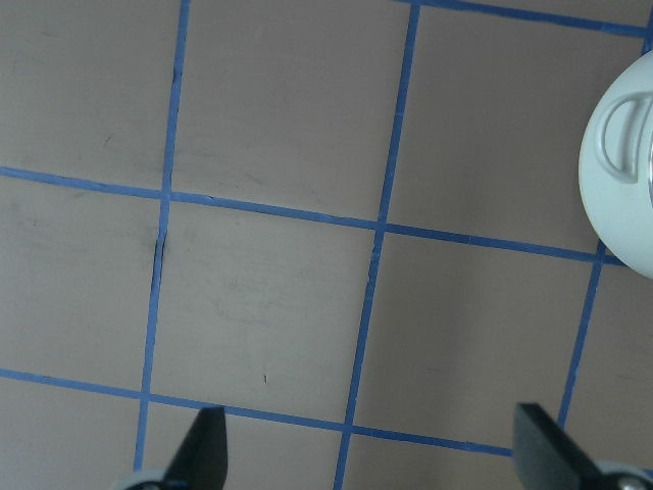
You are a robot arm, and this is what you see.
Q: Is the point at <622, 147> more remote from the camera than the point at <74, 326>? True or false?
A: false
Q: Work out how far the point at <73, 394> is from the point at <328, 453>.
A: 12.2 inches
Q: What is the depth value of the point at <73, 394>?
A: 22.0 inches
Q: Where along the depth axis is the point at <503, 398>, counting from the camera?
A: 21.1 inches
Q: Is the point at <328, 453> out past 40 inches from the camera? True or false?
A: false
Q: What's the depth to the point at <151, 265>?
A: 21.1 inches
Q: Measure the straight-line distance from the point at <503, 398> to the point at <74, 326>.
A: 19.7 inches
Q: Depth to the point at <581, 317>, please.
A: 20.6 inches
